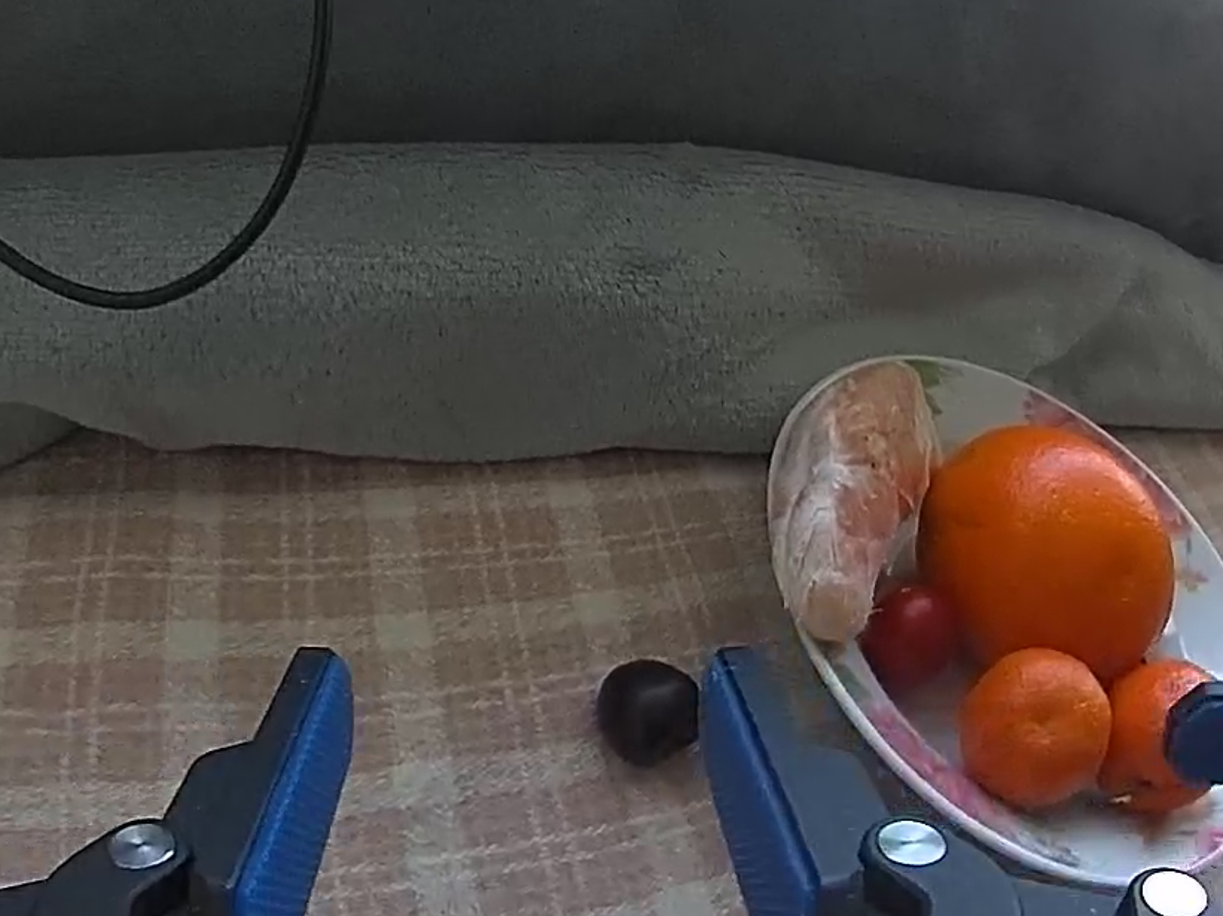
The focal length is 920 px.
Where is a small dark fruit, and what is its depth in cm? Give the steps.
Pixel: (647, 704)
Edges: (647, 660), (647, 765)
Span in the image = 765 - 660 = 105 px
Physical span ≈ 2.3 cm
Distance from the camera = focal length * physical span / span in the image = 920 * 2.3 / 105 = 20.2 cm
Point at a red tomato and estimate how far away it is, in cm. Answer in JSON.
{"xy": [912, 629], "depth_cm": 20.5}
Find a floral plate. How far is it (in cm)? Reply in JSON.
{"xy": [1094, 845], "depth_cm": 16.6}
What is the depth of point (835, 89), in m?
0.255
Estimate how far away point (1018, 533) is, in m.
0.197
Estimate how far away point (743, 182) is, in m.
0.249
